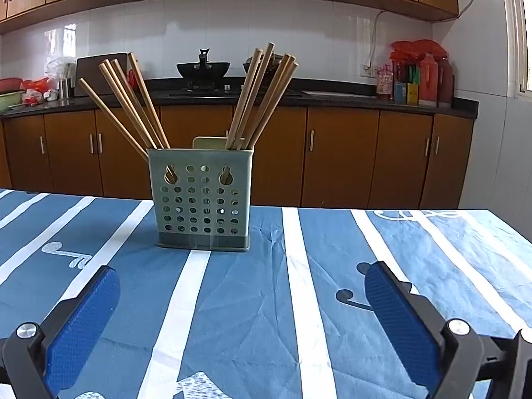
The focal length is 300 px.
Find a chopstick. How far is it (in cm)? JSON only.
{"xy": [141, 152], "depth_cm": 36.0}
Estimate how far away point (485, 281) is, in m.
0.29
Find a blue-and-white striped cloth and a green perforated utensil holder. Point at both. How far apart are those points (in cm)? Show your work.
Blue-and-white striped cloth: at (229, 372), depth ≈ 21.0 cm
Green perforated utensil holder: at (199, 187), depth ≈ 36.3 cm
Offset in the image plane ≈ 15.8 cm
Depth offset = 36.3 − 21.0 = 15.3 cm
Total distance = √(offset in the image plane² + depth offset²) = √(15.8² + 15.3²) = 22.0 cm
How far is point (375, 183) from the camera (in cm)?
156.9
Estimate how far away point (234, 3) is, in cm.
174.2
